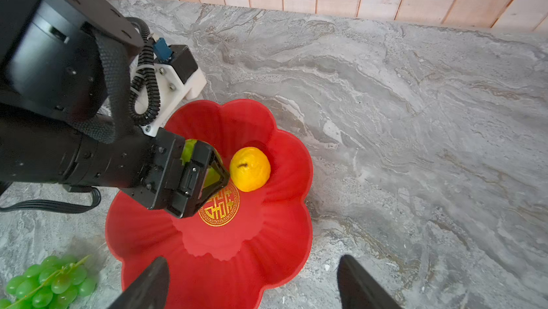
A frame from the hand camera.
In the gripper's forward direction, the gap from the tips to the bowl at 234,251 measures 123 mm.
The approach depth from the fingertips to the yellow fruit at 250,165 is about 158 mm.
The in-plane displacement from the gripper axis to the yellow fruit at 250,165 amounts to 1 mm to the right and 52 mm down.
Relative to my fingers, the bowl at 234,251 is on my left.
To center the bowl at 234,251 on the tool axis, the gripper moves 18 mm to the left and 146 mm down.
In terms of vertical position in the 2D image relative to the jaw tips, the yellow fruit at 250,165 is further up.
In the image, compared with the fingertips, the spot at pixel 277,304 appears lower.
